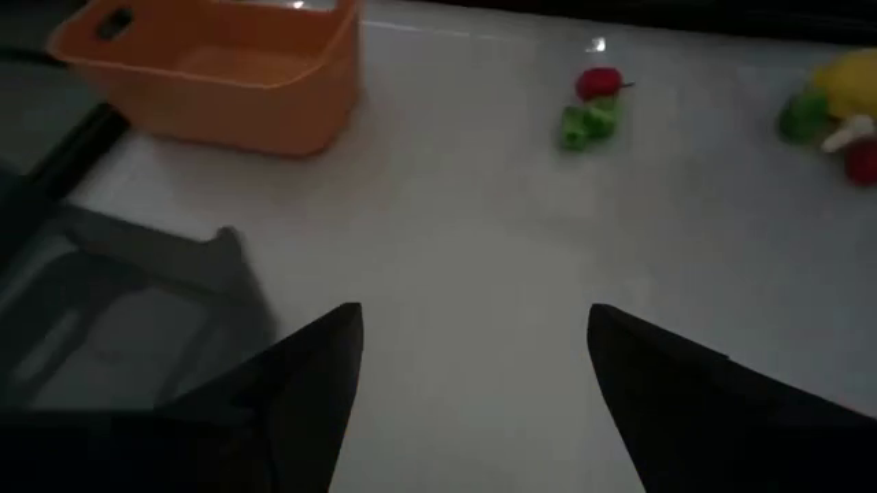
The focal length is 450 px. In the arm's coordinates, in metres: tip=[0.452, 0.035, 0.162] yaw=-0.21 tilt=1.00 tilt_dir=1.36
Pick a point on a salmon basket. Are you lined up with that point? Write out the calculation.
Salmon basket: at (272, 62)
Where the gripper would land, going straight down: (461, 473)
Gap right in the picture ≈ -0.172 m
Gap up in the picture ≈ 0.348 m
Picture right, in the arm's axes = (cos(yaw), sin(yaw)) = (cos(-0.21), sin(-0.21)) = (0.978, -0.208)
Picture up, in the arm's axes = (-sin(yaw), cos(yaw)) = (0.208, 0.978)
Move = gap right × picture right + gap up × picture up = -0.172 × (0.978, -0.208) + 0.348 × (0.208, 0.978) = (-0.096, 0.376) m
Goal = tip + move = (0.452, 0.035) + (-0.096, 0.376) = (0.356, 0.411) m
Distance to move = √((-0.096)² + 0.376²) = 0.388 m
Lined up (within 0.02 m)? 0.388 ≥ 0.02, so no
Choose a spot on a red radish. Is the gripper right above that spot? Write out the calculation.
Red radish: at (598, 84)
Where the gripper would land, going straight down: (461, 473)
Gap right in the picture ≈ 0.123 m
Gap up in the picture ≈ 0.291 m
Picture right, in the arm's axes = (cos(yaw), sin(yaw)) = (cos(-0.21), sin(-0.21)) = (0.978, -0.208)
Picture up, in the arm's axes = (-sin(yaw), cos(yaw)) = (0.208, 0.978)
Move = gap right × picture right + gap up × picture up = 0.123 × (0.978, -0.208) + 0.291 × (0.208, 0.978) = (0.181, 0.259) m
Goal = tip + move = (0.452, 0.035) + (0.181, 0.259) = (0.633, 0.294) m
Distance to move = √(0.181² + 0.259²) = 0.316 m
Lined up (within 0.02 m)? 0.316 ≥ 0.02, so no
